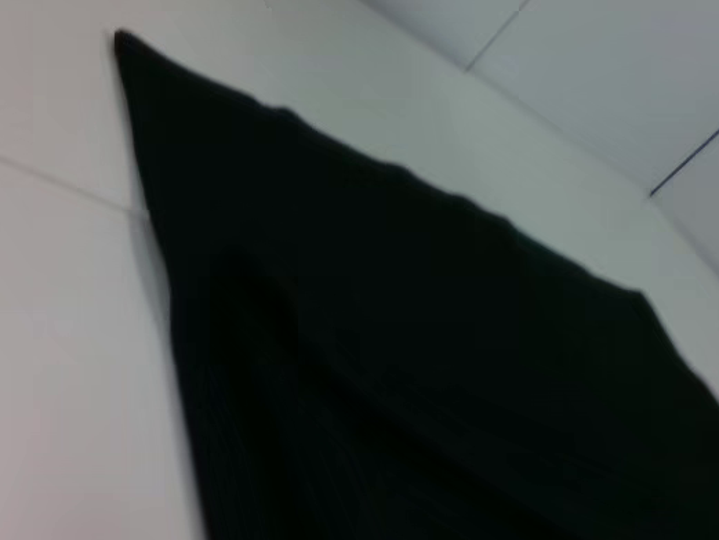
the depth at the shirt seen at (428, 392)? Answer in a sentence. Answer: The shirt seen at (428, 392) lies at roughly 15.3 inches from the camera.
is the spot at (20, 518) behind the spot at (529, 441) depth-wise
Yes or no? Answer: no
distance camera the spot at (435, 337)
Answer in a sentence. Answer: The distance between the lens and the spot at (435, 337) is 17.1 inches.
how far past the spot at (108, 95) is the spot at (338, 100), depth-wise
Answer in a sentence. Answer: The spot at (338, 100) sits deeper in the scene than the spot at (108, 95), by 8.1 inches.
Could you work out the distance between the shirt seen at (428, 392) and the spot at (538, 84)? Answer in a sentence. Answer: The actual distance between the shirt seen at (428, 392) and the spot at (538, 84) is close to 28.4 inches.
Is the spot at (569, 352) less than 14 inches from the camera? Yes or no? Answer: no
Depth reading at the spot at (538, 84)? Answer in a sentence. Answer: The camera sees the spot at (538, 84) at a depth of 40.3 inches.
